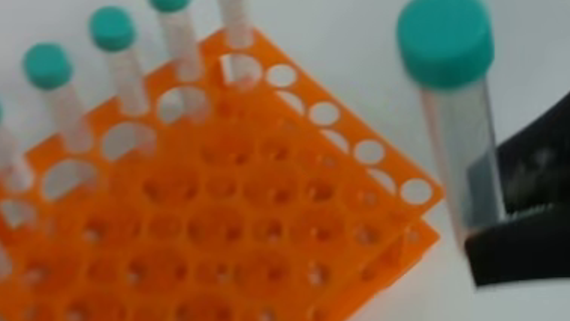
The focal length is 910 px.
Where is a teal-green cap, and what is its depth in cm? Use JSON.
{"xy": [447, 45], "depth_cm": 20.7}
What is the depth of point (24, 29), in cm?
57.6
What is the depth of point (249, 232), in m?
0.478
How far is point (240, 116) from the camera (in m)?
0.520
